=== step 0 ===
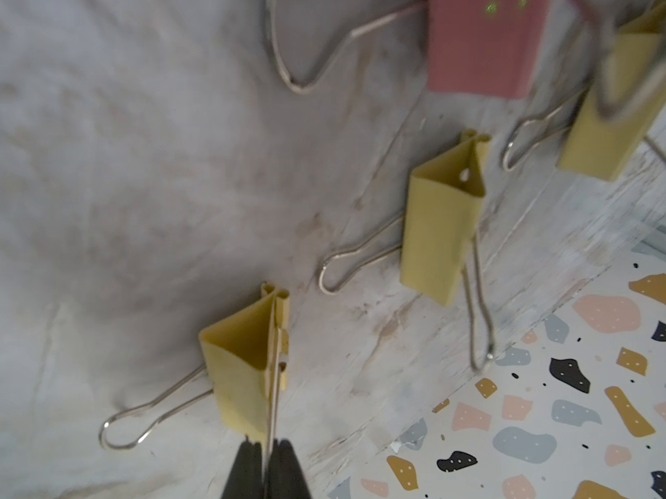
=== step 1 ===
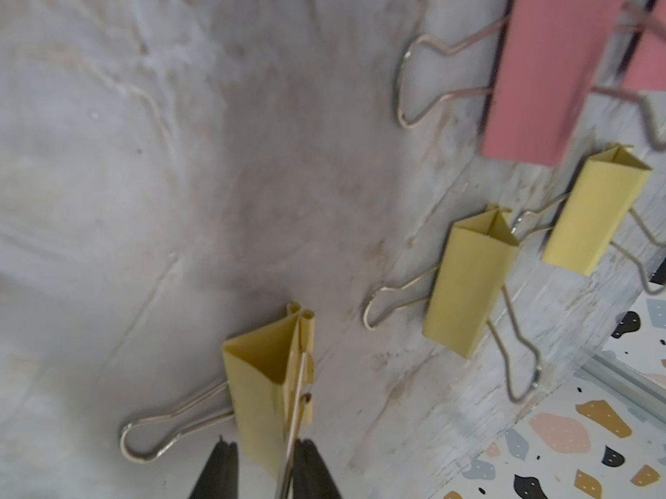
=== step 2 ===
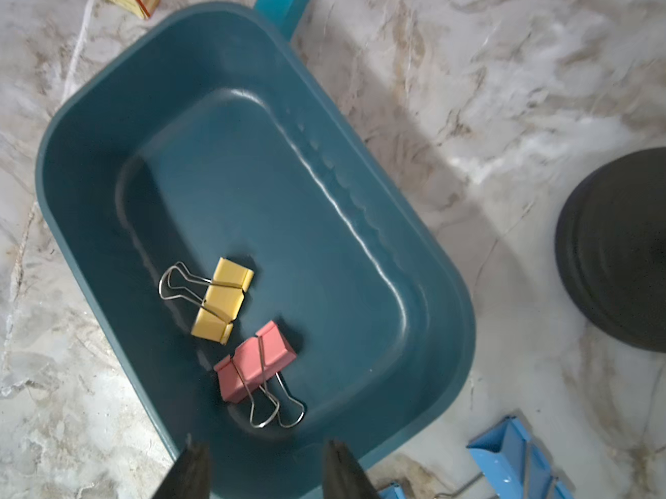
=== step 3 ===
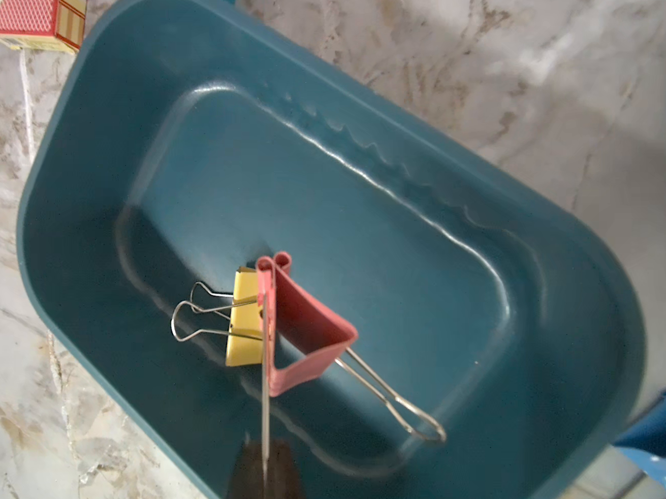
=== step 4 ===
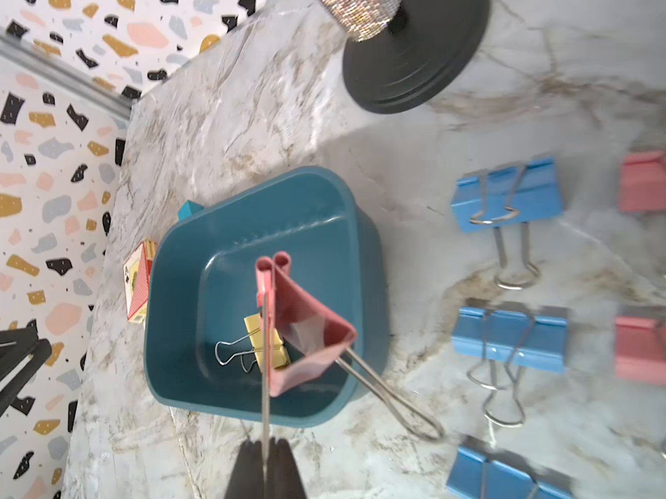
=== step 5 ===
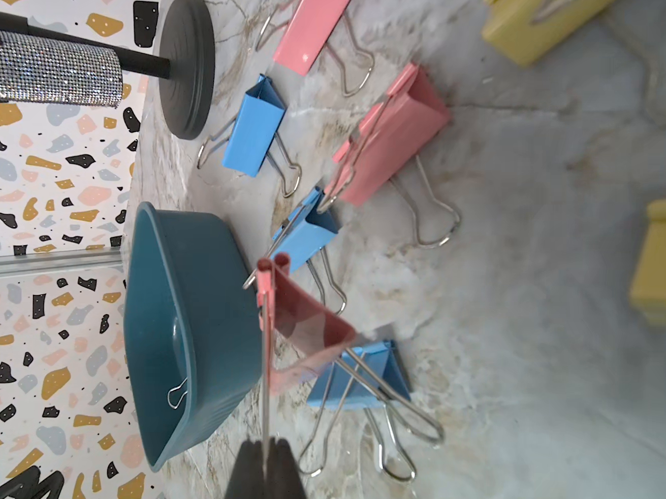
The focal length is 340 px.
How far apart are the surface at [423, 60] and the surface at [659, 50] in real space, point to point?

roughly 0.065 metres

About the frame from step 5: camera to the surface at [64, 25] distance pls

roughly 0.371 metres

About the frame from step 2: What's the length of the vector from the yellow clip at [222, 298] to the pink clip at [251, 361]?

roughly 0.043 metres

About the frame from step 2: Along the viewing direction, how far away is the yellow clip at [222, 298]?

roughly 0.216 metres

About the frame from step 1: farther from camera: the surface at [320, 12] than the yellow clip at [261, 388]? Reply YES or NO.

NO

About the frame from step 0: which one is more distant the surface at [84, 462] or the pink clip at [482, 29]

the surface at [84, 462]

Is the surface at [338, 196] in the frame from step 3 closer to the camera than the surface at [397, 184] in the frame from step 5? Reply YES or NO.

NO

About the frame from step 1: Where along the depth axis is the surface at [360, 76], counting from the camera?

roughly 0.080 metres

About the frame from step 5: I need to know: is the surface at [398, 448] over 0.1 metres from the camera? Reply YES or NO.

YES

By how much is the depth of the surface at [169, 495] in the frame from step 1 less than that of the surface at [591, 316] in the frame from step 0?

0.399 metres

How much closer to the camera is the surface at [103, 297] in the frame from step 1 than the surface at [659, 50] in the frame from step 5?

0.036 metres

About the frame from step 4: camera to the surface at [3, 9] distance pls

roughly 0.449 metres

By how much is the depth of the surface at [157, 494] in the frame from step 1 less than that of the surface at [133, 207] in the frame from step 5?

0.469 metres

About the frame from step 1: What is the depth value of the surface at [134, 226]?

roughly 0.062 metres

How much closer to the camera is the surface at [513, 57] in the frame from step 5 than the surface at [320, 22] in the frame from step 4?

0.257 metres

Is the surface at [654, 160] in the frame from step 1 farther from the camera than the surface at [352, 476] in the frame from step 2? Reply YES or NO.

YES

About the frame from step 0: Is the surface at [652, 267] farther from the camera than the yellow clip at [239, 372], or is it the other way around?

the surface at [652, 267]

